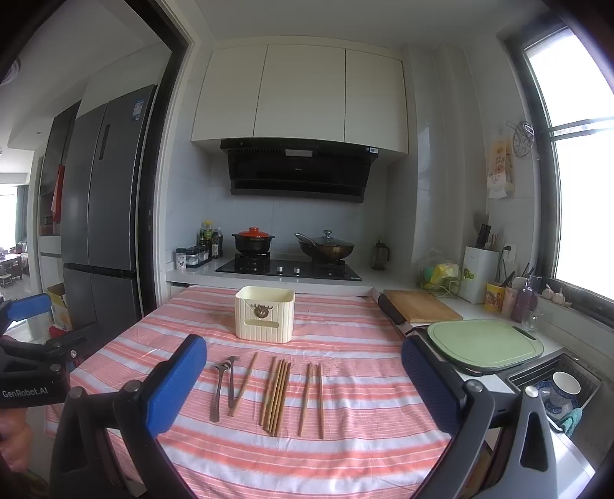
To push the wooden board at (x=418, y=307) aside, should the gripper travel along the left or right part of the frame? right
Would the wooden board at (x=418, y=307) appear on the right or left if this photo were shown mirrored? left
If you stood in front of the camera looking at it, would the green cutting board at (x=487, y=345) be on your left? yes
